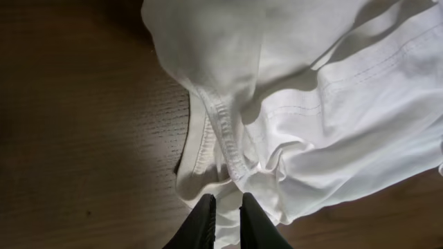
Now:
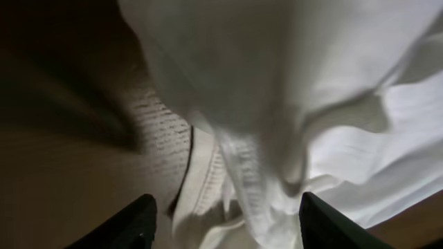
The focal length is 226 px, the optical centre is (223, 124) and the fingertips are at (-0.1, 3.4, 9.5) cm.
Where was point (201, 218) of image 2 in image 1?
[199, 177]
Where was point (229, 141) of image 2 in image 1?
[210, 102]
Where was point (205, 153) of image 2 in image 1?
[199, 119]
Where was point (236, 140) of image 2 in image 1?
[214, 100]
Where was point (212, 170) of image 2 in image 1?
[205, 135]
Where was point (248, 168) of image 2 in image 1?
[224, 122]
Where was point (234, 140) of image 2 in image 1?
[212, 100]
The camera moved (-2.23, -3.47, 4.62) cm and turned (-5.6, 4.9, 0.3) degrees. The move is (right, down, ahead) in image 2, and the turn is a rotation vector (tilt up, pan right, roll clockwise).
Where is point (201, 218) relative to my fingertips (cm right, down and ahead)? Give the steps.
In image 1: (199, 177)
Lens distortion: small
Without the rotation = (199, 177) rotated by (5.6, -4.9, -0.3) degrees = (180, 155)
Shift in y = 155 - 218 = -63 px
Pixels from centre = 155 - 124 = 31 px
Depth = (focal length * move down - pixels from centre * move ahead) / shift = (226 * (-3.47) - 31 * 4.62) / (-63) = (-784.22 - 143.22) / (-63) = -927.44 / (-63) = 14.7 cm
Right of the camera = (x - centre x) * depth / focal length = (201 - 223) * 14.7 / 226 = -1.4 cm
Down from the camera = (y - centre y) * depth / focal length = (218 - 124) * 14.7 / 226 = 6.1 cm
From the fingertips = (right, down, depth) - fingertips = (-1.4, 6.1, 14.7) - (-0.1, 3.4, 9.5) = (-1.3, 2.7, 5.2) cm
Between the fingers? no
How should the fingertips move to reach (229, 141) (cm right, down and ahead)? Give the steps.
In image 1: (210, 102)
Lens distortion: small
Without the rotation = (210, 102) rotated by (5.6, -4.9, -0.3) degrees = (190, 79)
Shift in y = 79 - 141 = -62 px
Pixels from centre = 79 - 124 = -45 px
Depth = (focal length * move down - pixels from centre * move ahead) / shift = (226 * (-3.47) - (-45) * 4.62) / (-62) = (-784.22 - (-207.9)) / (-62) = -576.32 / (-62) = 9.3 cm
Right of the camera = (x - centre x) * depth / focal length = (229 - 223) * 9.3 / 226 = 0.2 cm
Down from the camera = (y - centre y) * depth / focal length = (141 - 124) * 9.3 / 226 = 0.7 cm
From the fingertips = (right, down, depth) - fingertips = (0.2, 0.7, 9.3) - (-0.1, 3.4, 9.5) = (0.3, -2.7, -0.2) cm
Between the fingers? no
